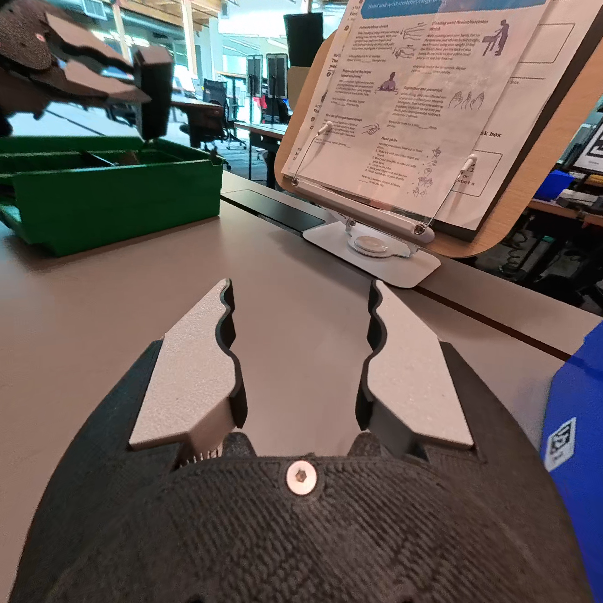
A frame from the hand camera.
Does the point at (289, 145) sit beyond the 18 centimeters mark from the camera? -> yes
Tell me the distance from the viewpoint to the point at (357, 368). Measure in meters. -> roughly 0.252 meters
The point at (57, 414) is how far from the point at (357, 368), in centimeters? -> roughly 24.1 centimeters
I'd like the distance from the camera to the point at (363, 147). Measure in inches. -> roughly 13.2 inches
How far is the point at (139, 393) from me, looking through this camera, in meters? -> roughly 0.070 meters
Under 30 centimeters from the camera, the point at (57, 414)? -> yes
